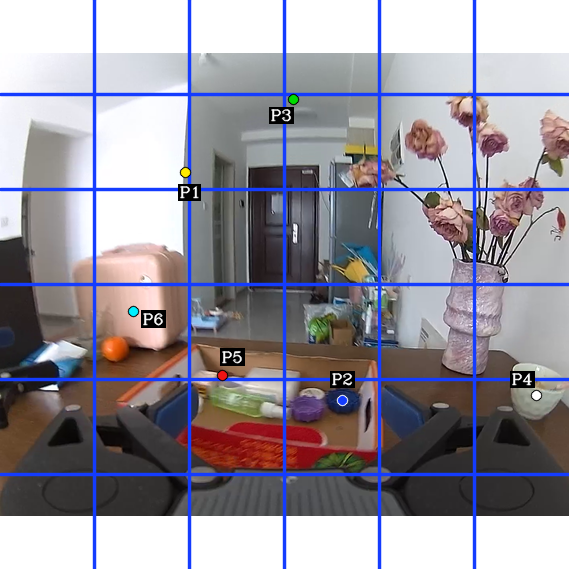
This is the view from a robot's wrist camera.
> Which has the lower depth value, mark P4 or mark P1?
mark P4
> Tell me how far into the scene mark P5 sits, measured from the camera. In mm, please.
516 mm
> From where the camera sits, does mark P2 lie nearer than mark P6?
yep
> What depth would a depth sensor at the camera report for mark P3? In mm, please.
3049 mm
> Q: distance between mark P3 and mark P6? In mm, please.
3357 mm
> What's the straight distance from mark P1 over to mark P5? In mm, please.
2682 mm
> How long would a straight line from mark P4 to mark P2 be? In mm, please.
328 mm
